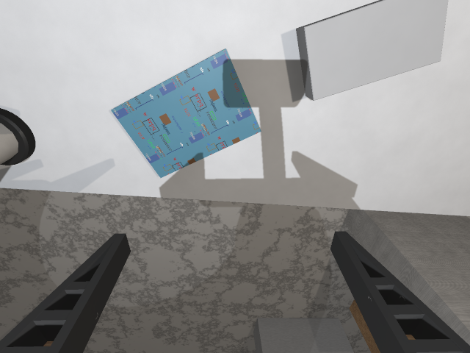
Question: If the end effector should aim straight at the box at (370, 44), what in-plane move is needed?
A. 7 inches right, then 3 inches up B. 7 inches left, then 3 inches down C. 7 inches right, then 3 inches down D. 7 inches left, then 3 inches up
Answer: A.

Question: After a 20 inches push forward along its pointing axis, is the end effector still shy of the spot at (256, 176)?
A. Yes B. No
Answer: B.

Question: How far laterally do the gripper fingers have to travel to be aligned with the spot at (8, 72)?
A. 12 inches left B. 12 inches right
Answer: A.

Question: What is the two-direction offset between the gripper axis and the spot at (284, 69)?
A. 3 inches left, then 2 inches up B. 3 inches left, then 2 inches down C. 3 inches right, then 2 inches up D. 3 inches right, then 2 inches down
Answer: C.

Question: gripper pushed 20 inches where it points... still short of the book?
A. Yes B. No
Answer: B.

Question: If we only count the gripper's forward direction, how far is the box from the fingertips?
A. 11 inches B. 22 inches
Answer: A.

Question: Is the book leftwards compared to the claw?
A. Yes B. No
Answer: A.

